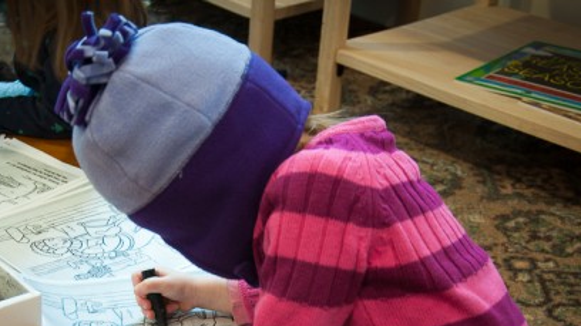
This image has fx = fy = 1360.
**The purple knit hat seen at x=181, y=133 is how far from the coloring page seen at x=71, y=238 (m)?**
0.391 metres.

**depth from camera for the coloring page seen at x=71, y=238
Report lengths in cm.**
142.5 centimetres.

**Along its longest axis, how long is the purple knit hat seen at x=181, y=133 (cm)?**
25.3 centimetres.

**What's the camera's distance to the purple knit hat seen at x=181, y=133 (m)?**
1.061 metres.

